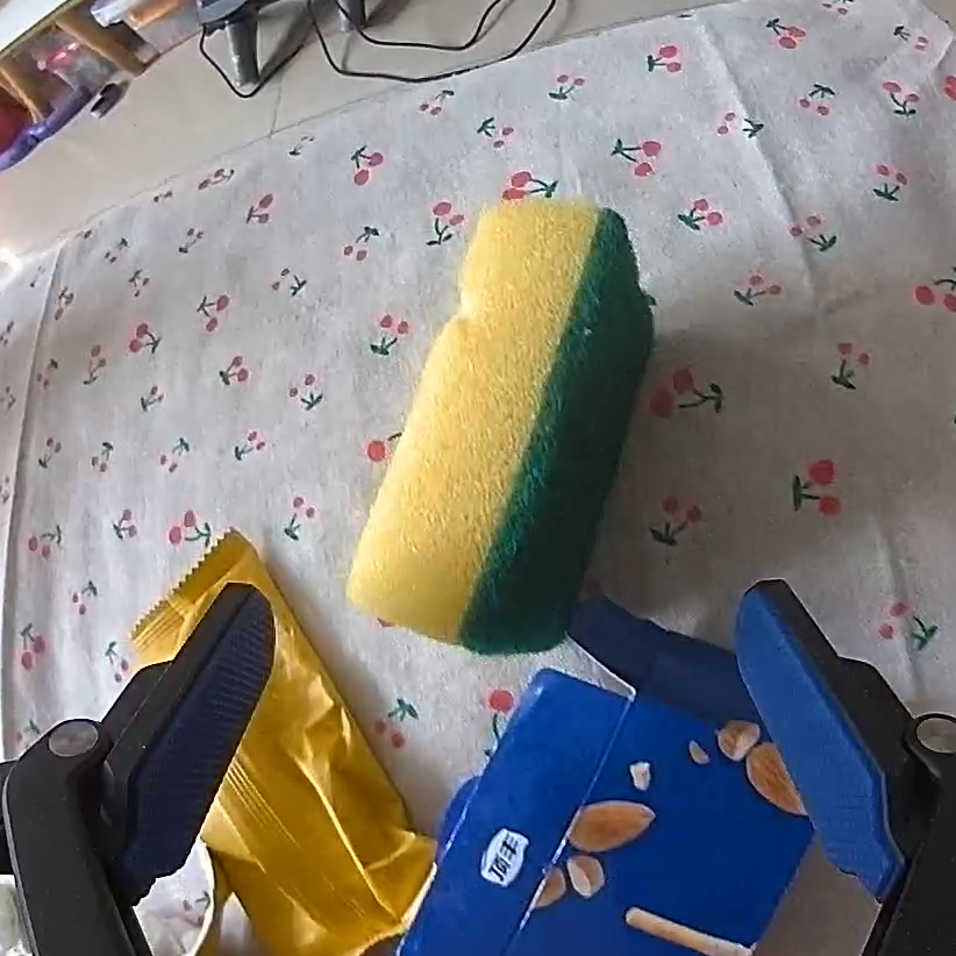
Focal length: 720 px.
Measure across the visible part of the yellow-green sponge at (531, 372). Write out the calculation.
Actual size ~ 8.5 cm
Edges: (445, 639), (586, 203)
Size in the image = sqrt((586 - 445)**2 + (639 - 203)**2) = 458 px
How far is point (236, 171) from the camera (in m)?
0.27
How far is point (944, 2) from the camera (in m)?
0.58
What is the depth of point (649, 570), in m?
0.17
